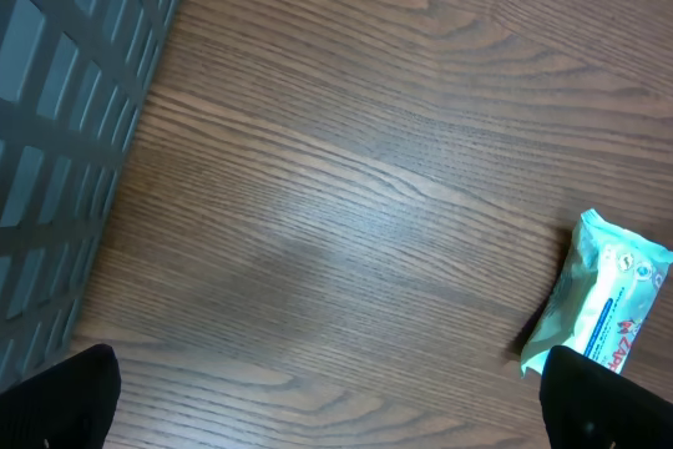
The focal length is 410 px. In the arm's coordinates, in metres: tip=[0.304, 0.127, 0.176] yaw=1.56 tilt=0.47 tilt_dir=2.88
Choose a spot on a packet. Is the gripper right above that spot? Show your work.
Packet: at (613, 273)
Spot straight below the gripper: (289, 273)
Offset right in the picture ≈ 0.219 m
Offset up in the picture ≈ 0.002 m
Picture right, in the arm's axes = (cos(yaw), sin(yaw)) = (cos(1.56), sin(1.56)) = (0.011, 1.000)
Picture up, in the arm's axes = (-sin(yaw), cos(yaw)) = (-1.000, 0.011)
Move = offset right × picture right + offset up × picture up = 0.219 × (0.011, 1.000) + 0.002 × (-1.000, 0.011) = (0.000, 0.219) m
New position = tip + move = (0.304, 0.127) + (0.000, 0.219) = (0.304, 0.346) m
Distance to move = √(0.000² + 0.219²) = 0.219 m
Lined up (within 0.02 m)? 0.219 ≥ 0.02, so no
